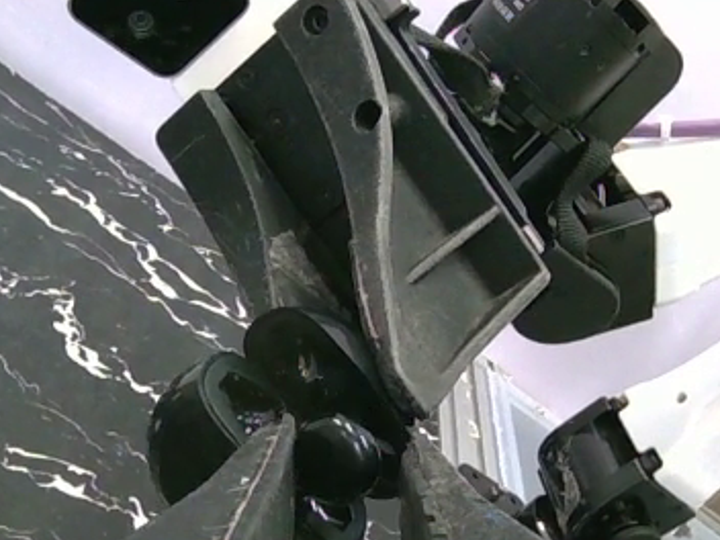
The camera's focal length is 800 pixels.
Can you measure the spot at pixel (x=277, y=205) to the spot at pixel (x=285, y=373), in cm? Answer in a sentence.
The direct distance between the spot at pixel (x=277, y=205) and the spot at pixel (x=285, y=373) works out to 7.8 centimetres.
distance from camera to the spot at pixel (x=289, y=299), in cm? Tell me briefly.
The depth of the spot at pixel (x=289, y=299) is 19.9 centimetres.
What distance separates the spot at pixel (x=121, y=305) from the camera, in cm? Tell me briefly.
The depth of the spot at pixel (x=121, y=305) is 49.6 centimetres.
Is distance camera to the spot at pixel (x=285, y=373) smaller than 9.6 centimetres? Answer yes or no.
no
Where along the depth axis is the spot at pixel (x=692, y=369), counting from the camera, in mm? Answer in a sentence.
The z-distance from the camera to the spot at pixel (x=692, y=369) is 468 millimetres.
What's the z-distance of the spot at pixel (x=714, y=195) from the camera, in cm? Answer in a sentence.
The spot at pixel (x=714, y=195) appears at a camera distance of 33.3 centimetres.
